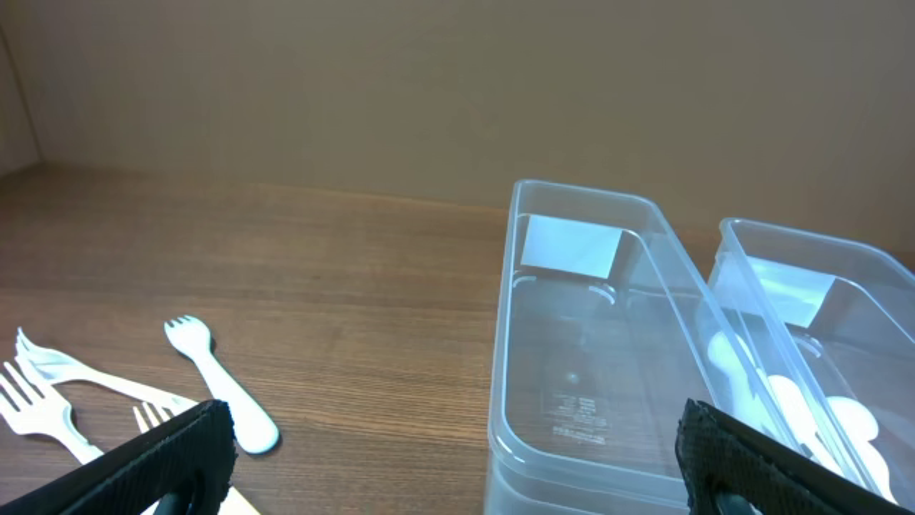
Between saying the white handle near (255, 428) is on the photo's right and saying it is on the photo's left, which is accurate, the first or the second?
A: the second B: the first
A
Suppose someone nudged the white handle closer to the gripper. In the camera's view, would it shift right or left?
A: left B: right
B
